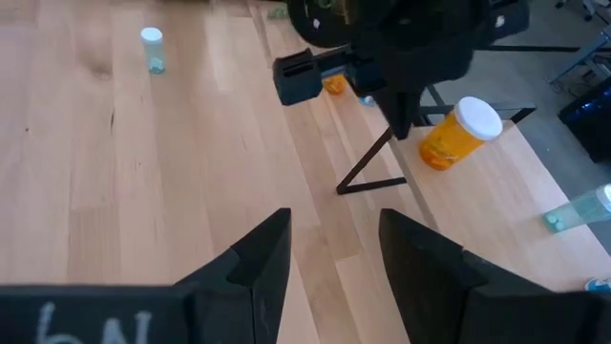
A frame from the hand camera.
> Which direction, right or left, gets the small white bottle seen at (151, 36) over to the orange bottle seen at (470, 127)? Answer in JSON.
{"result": "right"}
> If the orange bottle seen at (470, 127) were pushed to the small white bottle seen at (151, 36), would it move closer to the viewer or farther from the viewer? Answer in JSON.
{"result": "farther"}
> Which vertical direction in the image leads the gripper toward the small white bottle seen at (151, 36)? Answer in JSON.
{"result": "up"}
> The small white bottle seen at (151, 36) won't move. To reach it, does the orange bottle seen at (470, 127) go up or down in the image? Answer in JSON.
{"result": "up"}
